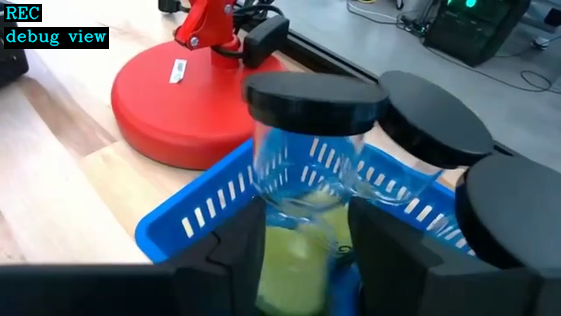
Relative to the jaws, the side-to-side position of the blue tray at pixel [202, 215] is 4.6 cm left.
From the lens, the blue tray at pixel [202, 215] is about 13.1 cm away.
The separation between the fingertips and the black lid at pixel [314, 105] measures 4.7 cm.
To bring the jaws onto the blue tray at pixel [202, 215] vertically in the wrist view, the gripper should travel 1.4 cm down.
